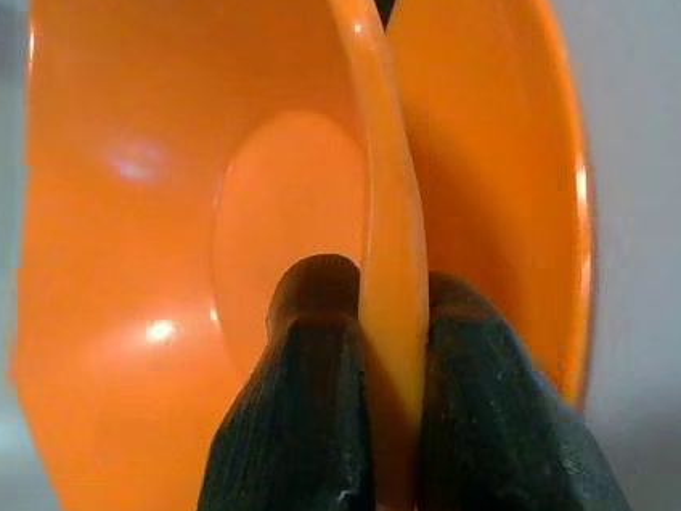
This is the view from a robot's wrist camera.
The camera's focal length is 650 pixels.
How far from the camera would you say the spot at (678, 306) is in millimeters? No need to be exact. Around 113 millimeters
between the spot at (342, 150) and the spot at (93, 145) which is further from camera The spot at (93, 145)
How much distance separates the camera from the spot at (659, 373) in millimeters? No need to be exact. Around 114 millimeters
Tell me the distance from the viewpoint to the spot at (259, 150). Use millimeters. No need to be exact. Around 201 millimeters
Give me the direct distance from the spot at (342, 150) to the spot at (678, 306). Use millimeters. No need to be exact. Around 82 millimeters
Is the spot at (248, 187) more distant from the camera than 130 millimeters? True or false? True
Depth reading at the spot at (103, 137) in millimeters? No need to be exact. Around 223 millimeters
